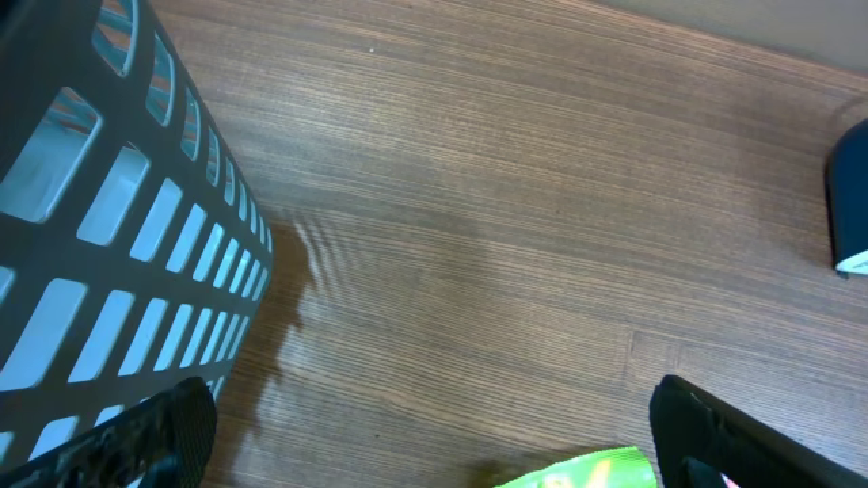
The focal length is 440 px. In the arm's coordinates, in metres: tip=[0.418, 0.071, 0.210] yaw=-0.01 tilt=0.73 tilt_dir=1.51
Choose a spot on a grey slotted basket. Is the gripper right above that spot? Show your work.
Grey slotted basket: pixel (137, 259)
Going straight down, the gripper lands at: (416, 377)
Offset right in the image ≈ -0.090 m
Offset up in the image ≈ 0.037 m
Image right, in the arm's axes = (cos(yaw), sin(yaw)) = (cos(-0.01), sin(-0.01)) = (1.000, -0.010)
Image up, in the arm's axes = (-sin(yaw), cos(yaw)) = (0.010, 1.000)
Move = offset right × image right + offset up × image up = -0.090 × (1.000, -0.010) + 0.037 × (0.010, 1.000) = (-0.090, 0.038) m
Target = tip + move = (0.418, 0.071) + (-0.090, 0.038) = (0.328, 0.109) m
Length of the move = √((-0.090)² + 0.038²) = 0.098 m
Lined up (within 0.02 m)? 0.098 ≥ 0.02, so no
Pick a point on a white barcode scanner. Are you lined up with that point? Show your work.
White barcode scanner: pixel (848, 161)
Going straight down, the gripper lands at: (416, 377)
Offset right in the image ≈ 0.331 m
Offset up in the image ≈ 0.164 m
Image right, in the arm's axes = (cos(yaw), sin(yaw)) = (cos(-0.01), sin(-0.01)) = (1.000, -0.010)
Image up, in the arm's axes = (-sin(yaw), cos(yaw)) = (0.010, 1.000)
Move = offset right × image right + offset up × image up = 0.331 × (1.000, -0.010) + 0.164 × (0.010, 1.000) = (0.333, 0.161) m
Target = tip + move = (0.418, 0.071) + (0.333, 0.161) = (0.751, 0.232) m
Length of the move = √(0.333² + 0.161²) = 0.370 m
Lined up (within 0.02 m)? 0.370 ≥ 0.02, so no
